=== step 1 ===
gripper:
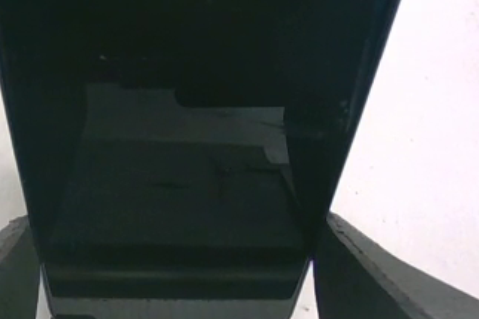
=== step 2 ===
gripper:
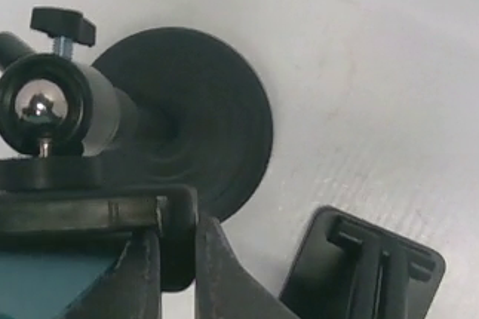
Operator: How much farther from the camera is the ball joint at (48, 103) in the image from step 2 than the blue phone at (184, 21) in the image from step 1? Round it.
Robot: 4 centimetres
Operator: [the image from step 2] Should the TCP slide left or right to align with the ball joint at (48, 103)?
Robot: left
